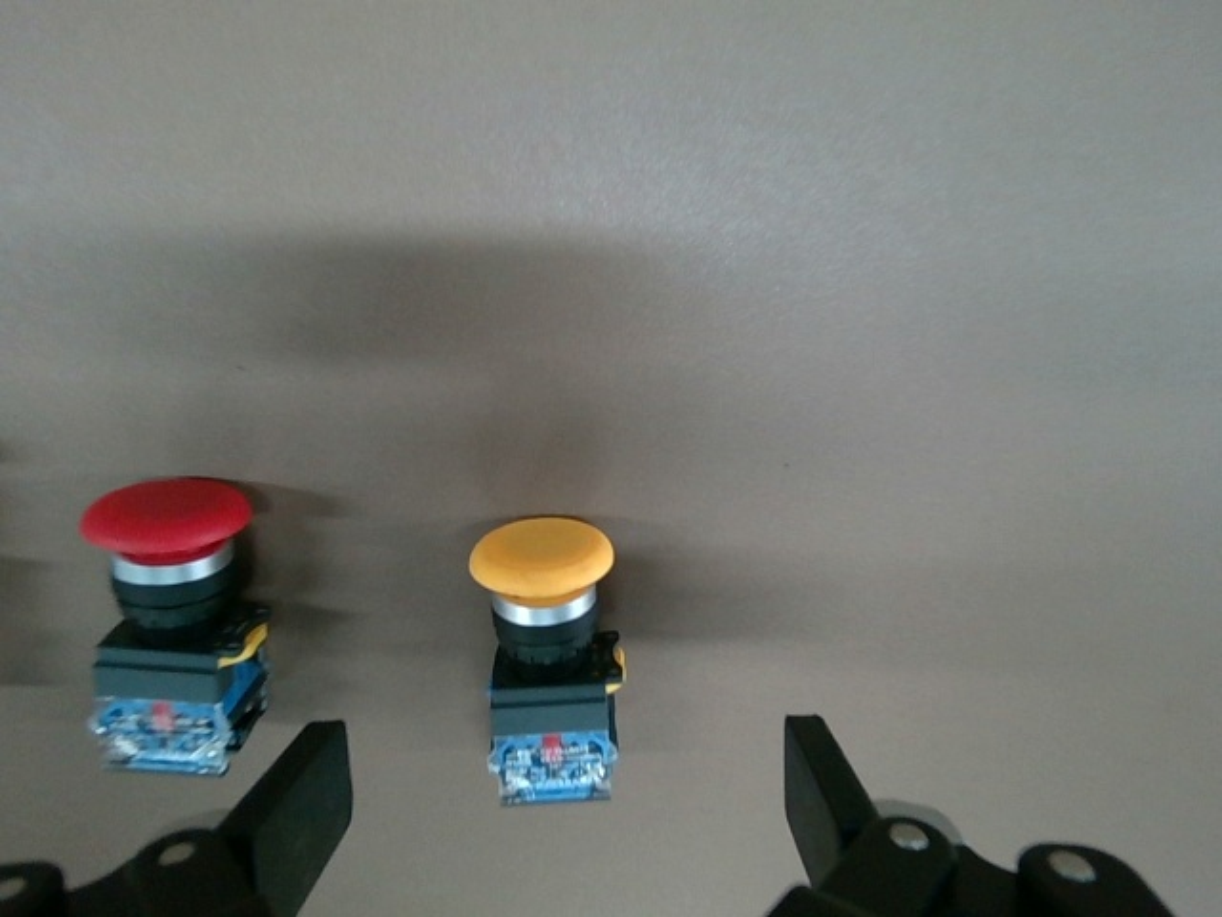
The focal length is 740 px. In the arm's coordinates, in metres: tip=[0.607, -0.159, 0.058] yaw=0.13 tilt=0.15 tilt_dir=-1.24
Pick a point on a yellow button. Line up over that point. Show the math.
Yellow button: pixel (537, 562)
Going straight down, the gripper lands at: (570, 637)
Offset right in the picture ≈ -0.008 m
Offset up in the picture ≈ 0.023 m
Picture right, in the arm's axes = (cos(yaw), sin(yaw)) = (cos(0.13), sin(0.13)) = (0.992, 0.130)
Picture up, in the arm's axes = (-sin(yaw), cos(yaw)) = (-0.130, 0.992)
Move = offset right * picture right + offset up * picture up = -0.008 * (0.992, 0.130) + 0.023 * (-0.130, 0.992) = (-0.011, 0.022) m
Goal = tip + move = (0.607, -0.159) + (-0.011, 0.022) = (0.596, -0.137) m
Length of the move = sqrt((-0.011)^2 + 0.022^2) = 0.025 m
Lined up already (within 0.02 m)? 0.025 >= 0.02, so no
